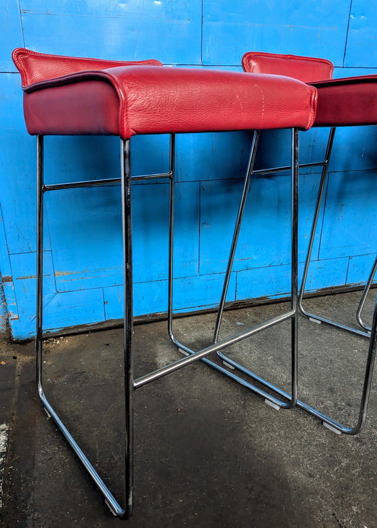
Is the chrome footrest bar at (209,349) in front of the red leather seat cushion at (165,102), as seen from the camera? No
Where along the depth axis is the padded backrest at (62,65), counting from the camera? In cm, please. About 122.6 cm
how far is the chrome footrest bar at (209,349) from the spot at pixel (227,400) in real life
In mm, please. About 369 mm
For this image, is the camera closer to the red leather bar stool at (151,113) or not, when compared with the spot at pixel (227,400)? Yes
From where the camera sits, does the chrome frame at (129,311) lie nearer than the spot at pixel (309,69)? Yes
